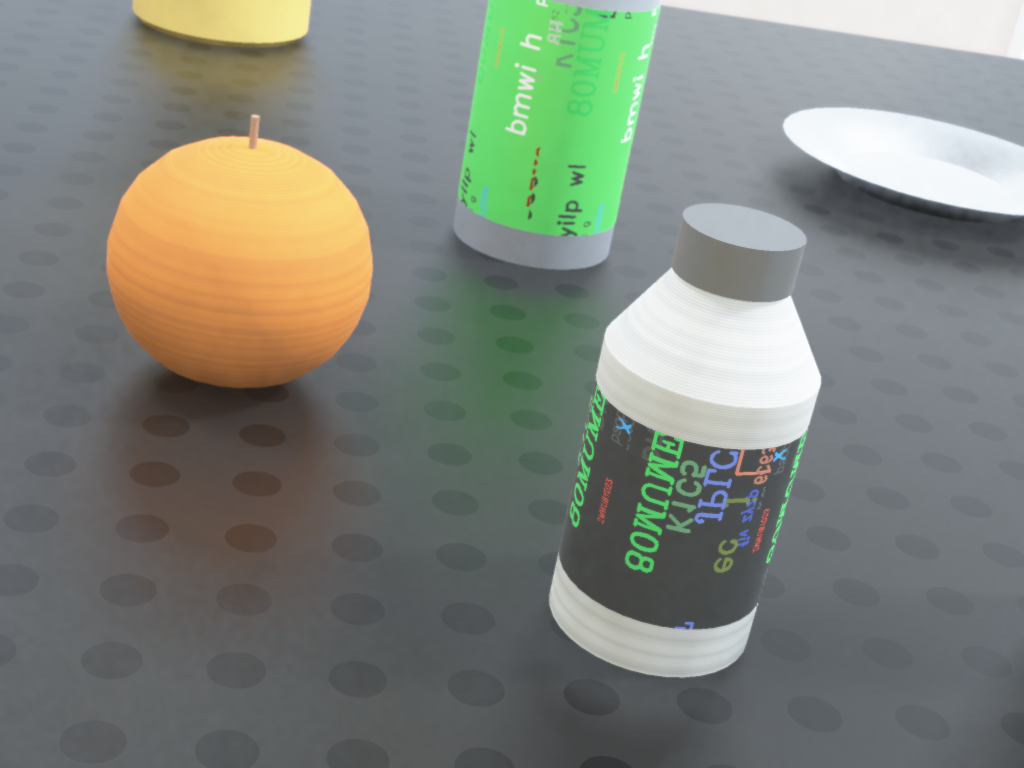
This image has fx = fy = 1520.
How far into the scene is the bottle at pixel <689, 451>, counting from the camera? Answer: Roughly 36.0 centimetres from the viewpoint.
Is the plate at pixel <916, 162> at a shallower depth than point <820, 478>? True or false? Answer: False
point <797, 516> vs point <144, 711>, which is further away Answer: It's point <797, 516>.
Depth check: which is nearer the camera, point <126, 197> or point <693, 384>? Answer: Point <693, 384>, by the look of it.
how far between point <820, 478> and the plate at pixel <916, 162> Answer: Estimated: 41.0 centimetres.
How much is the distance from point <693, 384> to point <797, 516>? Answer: It's about 13.5 centimetres.
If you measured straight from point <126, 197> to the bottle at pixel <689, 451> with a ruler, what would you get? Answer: 20.5 centimetres
